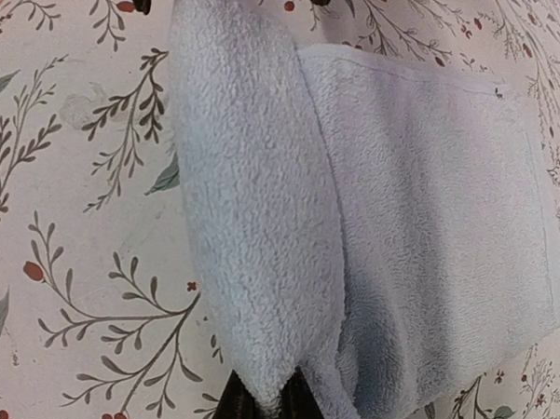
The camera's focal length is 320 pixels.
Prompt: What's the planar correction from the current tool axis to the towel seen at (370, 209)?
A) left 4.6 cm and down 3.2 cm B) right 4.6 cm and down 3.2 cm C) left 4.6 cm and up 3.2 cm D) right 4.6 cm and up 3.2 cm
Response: D)

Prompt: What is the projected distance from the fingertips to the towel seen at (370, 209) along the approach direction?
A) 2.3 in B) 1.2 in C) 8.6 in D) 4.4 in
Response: A)

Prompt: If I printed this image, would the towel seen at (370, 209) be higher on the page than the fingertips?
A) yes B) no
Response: A)

